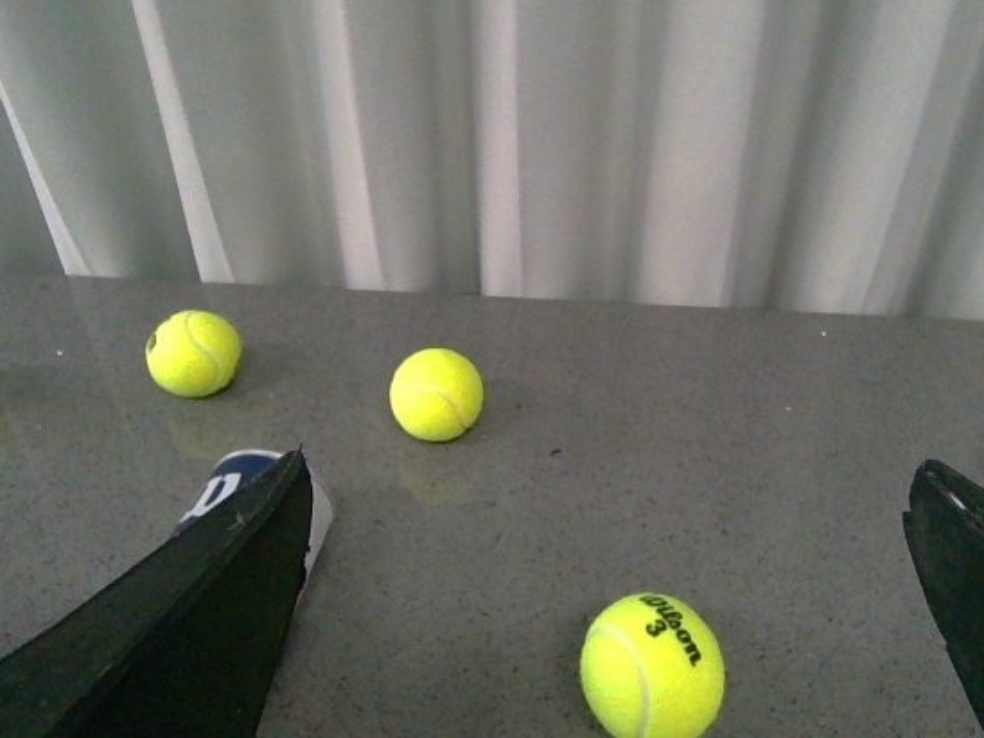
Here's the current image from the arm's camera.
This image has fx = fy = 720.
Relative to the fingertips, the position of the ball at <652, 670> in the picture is lower.
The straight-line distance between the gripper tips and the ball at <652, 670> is 10 in.
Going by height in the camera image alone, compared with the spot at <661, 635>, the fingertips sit higher.
